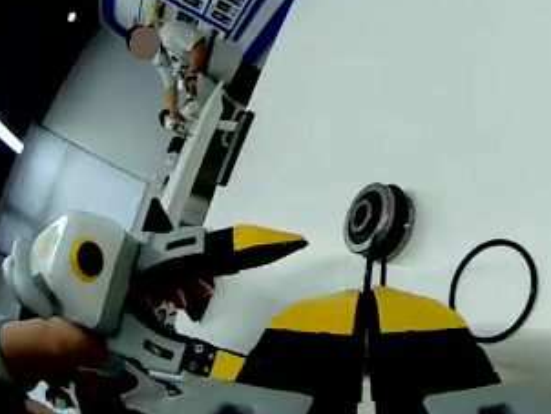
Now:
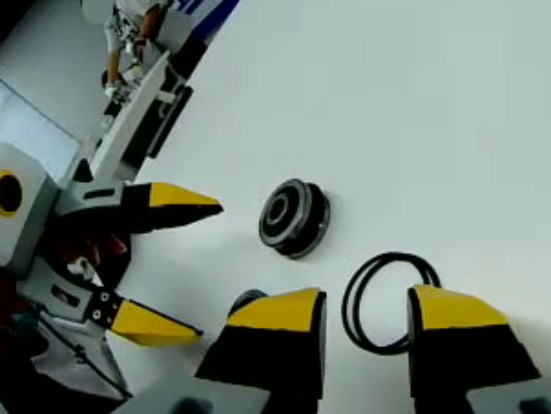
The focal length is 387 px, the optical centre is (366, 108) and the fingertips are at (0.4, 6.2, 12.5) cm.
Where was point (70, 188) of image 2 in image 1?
[150, 241]
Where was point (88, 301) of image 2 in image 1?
[182, 354]
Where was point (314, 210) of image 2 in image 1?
[398, 212]
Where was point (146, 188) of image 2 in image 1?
[229, 233]
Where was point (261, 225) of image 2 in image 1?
[346, 232]
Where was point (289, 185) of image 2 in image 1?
[369, 190]
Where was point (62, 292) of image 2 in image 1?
[155, 346]
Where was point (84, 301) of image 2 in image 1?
[178, 354]
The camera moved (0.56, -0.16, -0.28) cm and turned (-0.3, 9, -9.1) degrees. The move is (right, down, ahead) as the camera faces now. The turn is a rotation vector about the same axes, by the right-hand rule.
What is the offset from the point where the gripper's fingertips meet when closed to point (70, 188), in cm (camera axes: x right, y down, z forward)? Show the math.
Same point in image 1: (150, 241)
Lens distortion: too large to triangulate
Estimated depth ≈ 20.8 cm
Right of the camera ≈ -20.7 cm
Down from the camera ≈ 5.6 cm
From the fingertips = (right, down, depth) − fingertips = (-20.7, 5.6, 20.8) − (0.4, 6.2, 12.5) = (-21.1, -0.6, 8.3) cm
Is that point where the fingertips would close? no
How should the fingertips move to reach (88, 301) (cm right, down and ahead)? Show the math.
Same point in image 1: (182, 354)
Lens distortion: too large to triangulate
Estimated depth ≈ 15.7 cm
Right of the camera ≈ -15.8 cm
Down from the camera ≈ 11.0 cm
From the fingertips = (right, down, depth) − fingertips = (-15.8, 11.0, 15.7) − (0.4, 6.2, 12.5) = (-16.2, 4.8, 3.2) cm
Is that point where the fingertips would close? no
